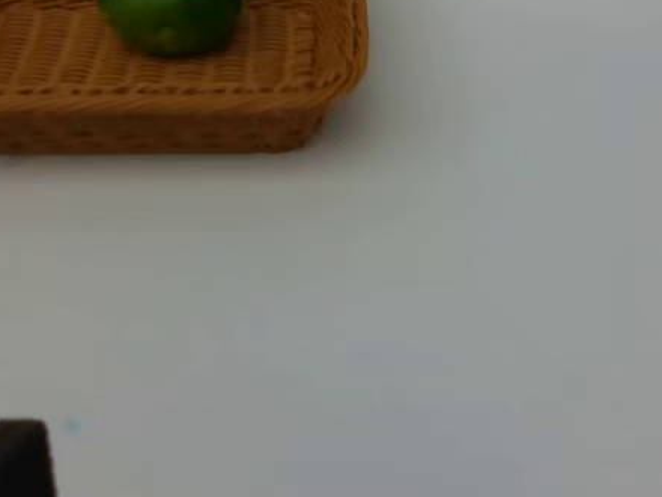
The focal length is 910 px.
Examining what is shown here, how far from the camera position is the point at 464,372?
45.4 cm

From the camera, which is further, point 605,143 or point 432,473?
point 605,143

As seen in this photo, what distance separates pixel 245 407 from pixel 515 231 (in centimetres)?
18.4

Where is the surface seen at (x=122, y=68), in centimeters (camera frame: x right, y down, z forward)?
(-14.0, -12.1, 61.8)

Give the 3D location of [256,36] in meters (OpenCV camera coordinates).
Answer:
(-0.052, -0.148, 0.638)

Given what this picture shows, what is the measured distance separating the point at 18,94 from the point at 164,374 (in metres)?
0.17

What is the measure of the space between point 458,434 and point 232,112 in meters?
0.21

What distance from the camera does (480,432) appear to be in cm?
43.2

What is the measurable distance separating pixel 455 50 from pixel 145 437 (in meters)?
0.34

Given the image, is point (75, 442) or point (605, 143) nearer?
point (75, 442)

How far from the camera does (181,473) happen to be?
0.42 meters

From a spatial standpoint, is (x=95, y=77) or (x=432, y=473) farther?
(x=95, y=77)

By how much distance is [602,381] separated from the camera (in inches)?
17.73

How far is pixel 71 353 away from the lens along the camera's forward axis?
464 millimetres

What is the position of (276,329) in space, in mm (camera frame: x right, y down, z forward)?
(-28, 41, 473)

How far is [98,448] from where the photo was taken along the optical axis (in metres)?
0.43

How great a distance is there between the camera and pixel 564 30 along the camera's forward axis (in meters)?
0.64

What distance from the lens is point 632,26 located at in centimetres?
64.6

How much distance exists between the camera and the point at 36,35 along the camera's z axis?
2.108 feet

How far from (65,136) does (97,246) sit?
73 millimetres

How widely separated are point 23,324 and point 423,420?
210 millimetres
